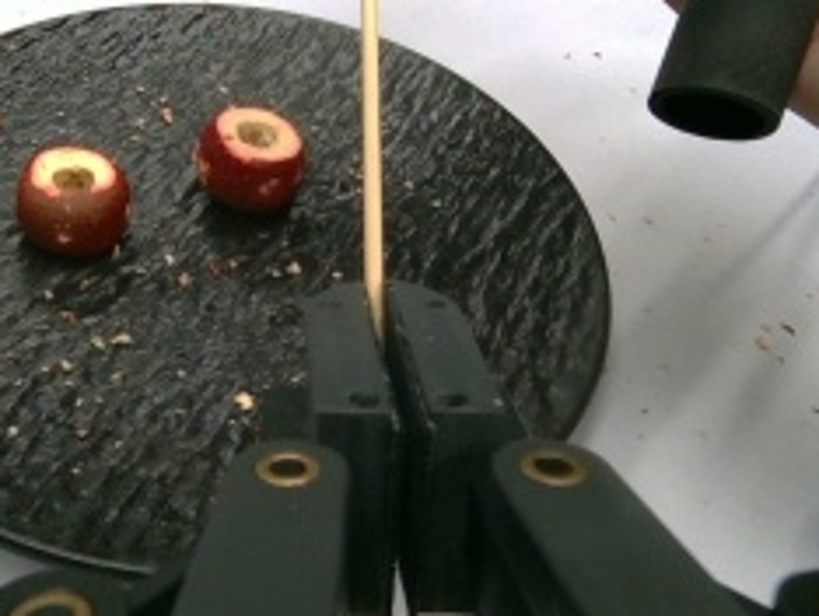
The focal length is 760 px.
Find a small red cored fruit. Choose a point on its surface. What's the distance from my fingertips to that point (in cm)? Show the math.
Where the fingertips would meet: pixel (363, 355), depth ≈ 11.4 cm
Small red cored fruit: pixel (71, 208), depth ≈ 19.3 cm
Forward = object depth - fingertip depth = 19.3 - 11.4 = 7.9 cm
Right of the fingertips ≈ -6.7 cm
Down from the fingertips ≈ -3.2 cm
Distance = √(forward² + right² + down²) = √(7.9² + (-6.7)² + (-3.2)²) = 10.8 cm
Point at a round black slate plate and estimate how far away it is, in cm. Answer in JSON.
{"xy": [36, 383], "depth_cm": 17.2}
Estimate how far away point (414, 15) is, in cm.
33.5
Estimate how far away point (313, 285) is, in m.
0.21
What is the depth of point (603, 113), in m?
0.30
